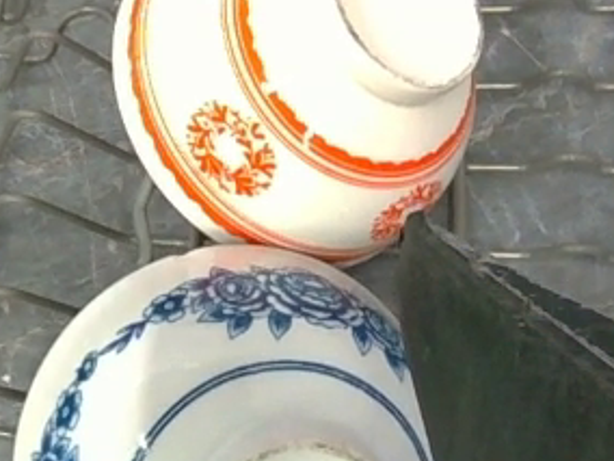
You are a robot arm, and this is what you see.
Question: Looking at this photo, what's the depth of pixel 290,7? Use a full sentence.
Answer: Pixel 290,7 is at a depth of 236 mm.

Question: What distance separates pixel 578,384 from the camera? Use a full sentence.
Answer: Seen from the camera, pixel 578,384 lies at a depth of 95 mm.

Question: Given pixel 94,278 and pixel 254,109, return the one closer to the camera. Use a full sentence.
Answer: In the comparison between pixel 94,278 and pixel 254,109, the closer to the camera is pixel 254,109.

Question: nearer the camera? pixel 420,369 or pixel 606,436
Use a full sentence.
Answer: Between pixel 420,369 and pixel 606,436, the lens is nearest to pixel 606,436.

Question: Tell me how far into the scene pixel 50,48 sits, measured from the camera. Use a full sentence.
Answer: Pixel 50,48 appears at a camera distance of 338 mm.

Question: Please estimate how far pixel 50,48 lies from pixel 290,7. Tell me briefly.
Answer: Straight-line distance, pixel 50,48 to pixel 290,7: 138 mm.

